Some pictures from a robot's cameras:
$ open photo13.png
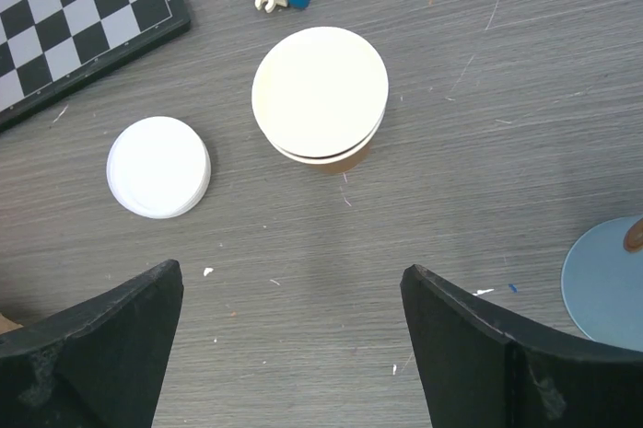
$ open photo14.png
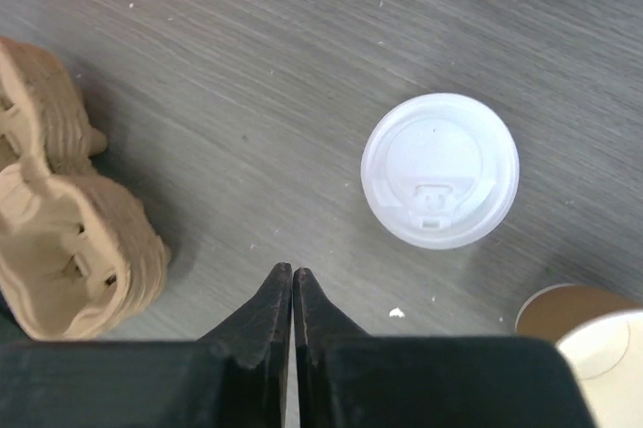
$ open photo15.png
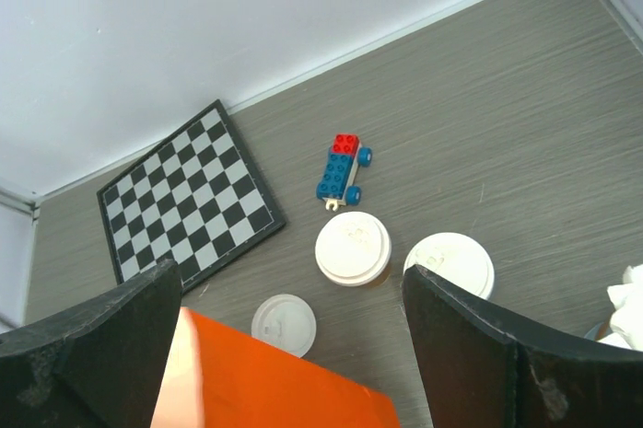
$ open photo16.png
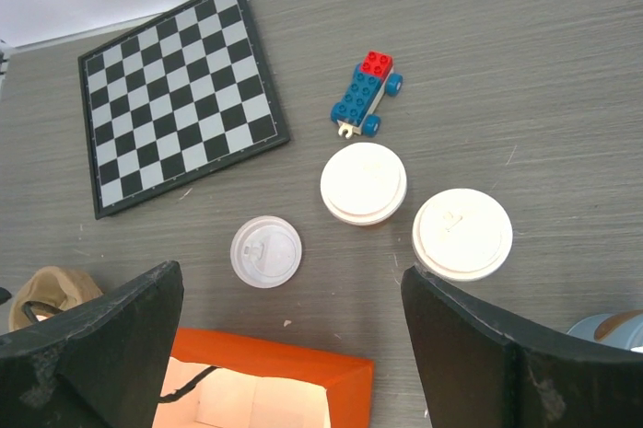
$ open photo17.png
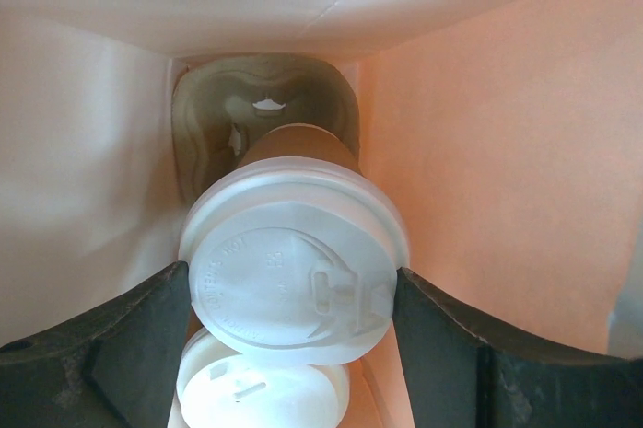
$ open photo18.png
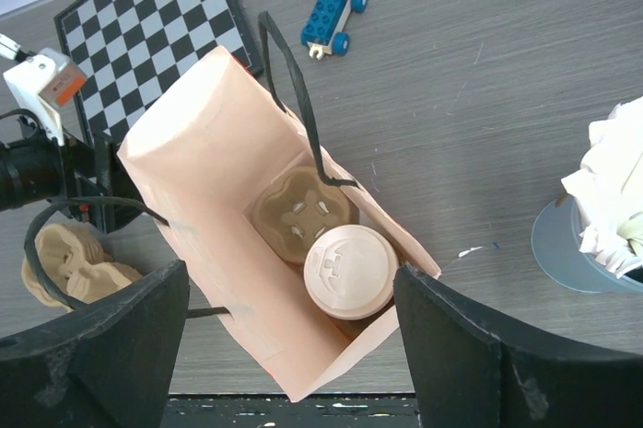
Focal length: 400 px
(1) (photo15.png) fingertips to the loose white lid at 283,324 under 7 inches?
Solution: no
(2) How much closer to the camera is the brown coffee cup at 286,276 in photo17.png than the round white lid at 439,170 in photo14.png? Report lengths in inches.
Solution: 4.6
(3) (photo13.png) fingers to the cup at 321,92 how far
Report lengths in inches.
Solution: 5.9
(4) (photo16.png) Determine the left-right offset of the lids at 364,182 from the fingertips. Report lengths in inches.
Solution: right by 2.8
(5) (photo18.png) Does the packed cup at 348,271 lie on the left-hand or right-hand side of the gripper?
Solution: right
